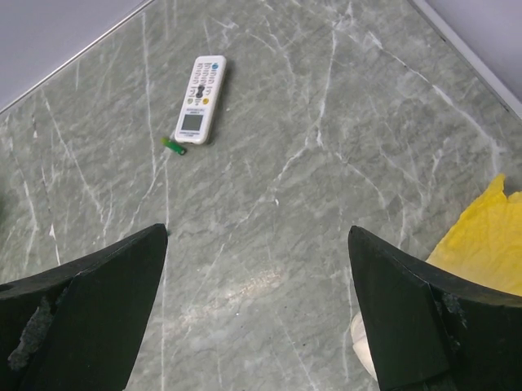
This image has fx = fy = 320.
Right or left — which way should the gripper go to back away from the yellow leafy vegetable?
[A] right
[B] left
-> [B] left
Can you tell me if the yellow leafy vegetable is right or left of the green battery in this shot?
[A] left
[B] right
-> [B] right
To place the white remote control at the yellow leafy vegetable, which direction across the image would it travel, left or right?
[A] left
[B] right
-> [B] right
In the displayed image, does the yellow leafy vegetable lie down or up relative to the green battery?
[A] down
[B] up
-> [A] down
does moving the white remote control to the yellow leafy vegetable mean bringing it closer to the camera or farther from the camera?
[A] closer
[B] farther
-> [A] closer
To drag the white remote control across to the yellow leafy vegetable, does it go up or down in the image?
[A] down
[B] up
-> [A] down
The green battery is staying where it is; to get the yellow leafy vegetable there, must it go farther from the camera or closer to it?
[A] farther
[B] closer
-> [A] farther
